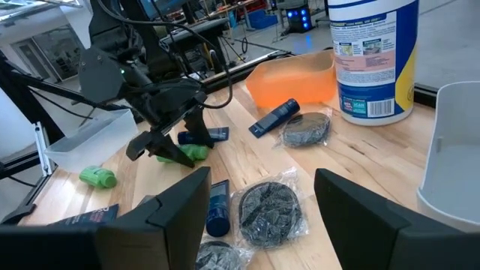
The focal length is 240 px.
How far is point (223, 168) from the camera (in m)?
0.41
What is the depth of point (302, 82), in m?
0.48
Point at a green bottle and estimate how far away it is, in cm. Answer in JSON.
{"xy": [97, 176], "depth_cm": 46.1}
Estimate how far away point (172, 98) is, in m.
0.39
